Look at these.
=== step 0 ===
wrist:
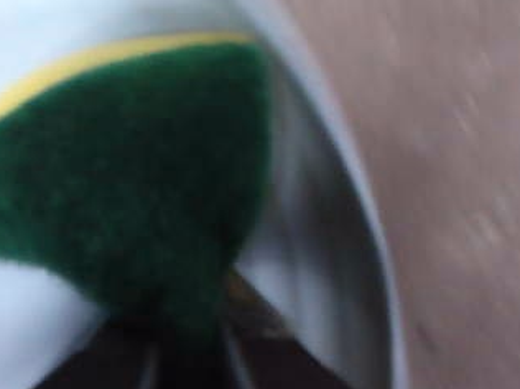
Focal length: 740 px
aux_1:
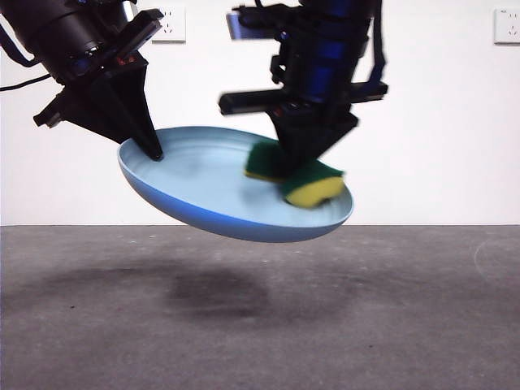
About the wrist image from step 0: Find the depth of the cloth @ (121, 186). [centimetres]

11.4 centimeters

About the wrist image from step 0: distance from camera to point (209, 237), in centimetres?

11.8 centimeters

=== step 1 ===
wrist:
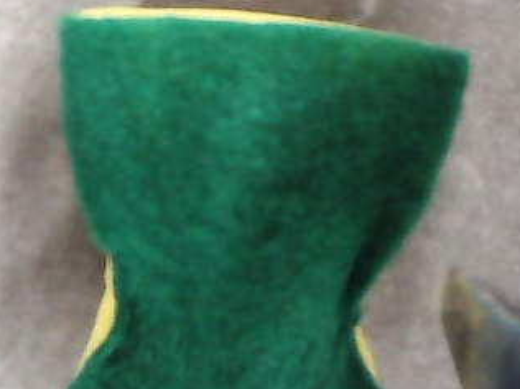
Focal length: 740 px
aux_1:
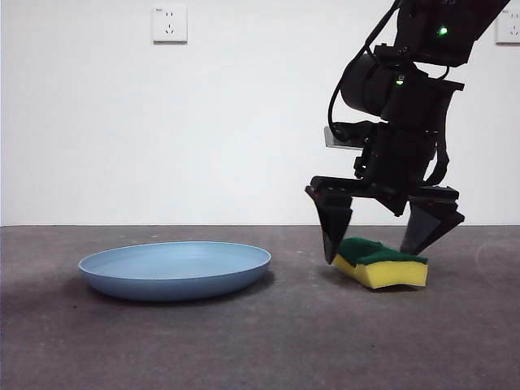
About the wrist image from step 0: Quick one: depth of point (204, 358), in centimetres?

10.8 centimeters

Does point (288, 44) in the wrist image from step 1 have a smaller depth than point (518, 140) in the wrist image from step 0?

yes

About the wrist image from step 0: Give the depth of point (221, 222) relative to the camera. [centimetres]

12.1 centimeters

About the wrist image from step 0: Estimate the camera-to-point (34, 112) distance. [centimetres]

12.6 centimeters

